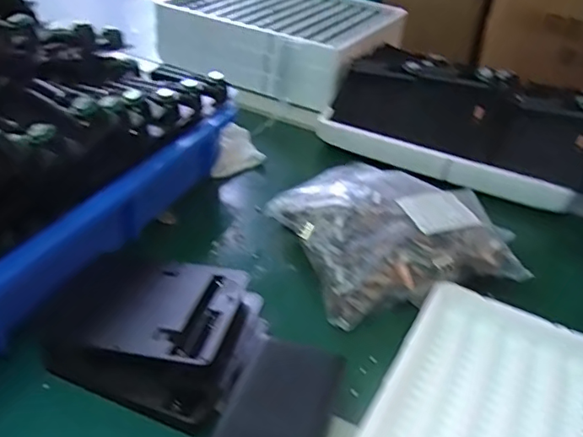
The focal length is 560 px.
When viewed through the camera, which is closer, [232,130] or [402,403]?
[402,403]

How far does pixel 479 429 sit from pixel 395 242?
0.176 meters

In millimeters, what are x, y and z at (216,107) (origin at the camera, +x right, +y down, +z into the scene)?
(-84, -124, 625)

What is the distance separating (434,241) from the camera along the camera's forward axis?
497mm

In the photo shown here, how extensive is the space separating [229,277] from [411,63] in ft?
1.460

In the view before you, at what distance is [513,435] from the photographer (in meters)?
0.379

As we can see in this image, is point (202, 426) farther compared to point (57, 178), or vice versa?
point (57, 178)

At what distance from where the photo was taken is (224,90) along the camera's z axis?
649mm

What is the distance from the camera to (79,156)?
458 millimetres

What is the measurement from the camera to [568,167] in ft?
2.181

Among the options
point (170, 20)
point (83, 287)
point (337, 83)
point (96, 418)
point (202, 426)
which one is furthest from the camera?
point (170, 20)

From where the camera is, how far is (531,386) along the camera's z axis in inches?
16.45

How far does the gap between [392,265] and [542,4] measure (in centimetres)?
164.4

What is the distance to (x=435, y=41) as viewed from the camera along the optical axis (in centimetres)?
215.3

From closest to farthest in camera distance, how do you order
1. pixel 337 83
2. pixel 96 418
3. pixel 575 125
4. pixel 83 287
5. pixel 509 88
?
pixel 96 418, pixel 83 287, pixel 575 125, pixel 509 88, pixel 337 83

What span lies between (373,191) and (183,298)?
22.1 cm

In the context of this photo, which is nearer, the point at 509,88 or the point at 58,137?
the point at 58,137

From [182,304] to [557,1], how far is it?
1769 mm

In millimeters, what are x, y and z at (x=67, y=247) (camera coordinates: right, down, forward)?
(-171, 22, 433)

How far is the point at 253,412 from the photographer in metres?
0.379

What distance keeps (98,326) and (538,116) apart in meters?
0.554

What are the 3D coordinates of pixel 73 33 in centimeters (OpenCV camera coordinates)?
(-23.1, -19.7, 60.1)

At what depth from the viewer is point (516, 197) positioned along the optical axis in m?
0.640
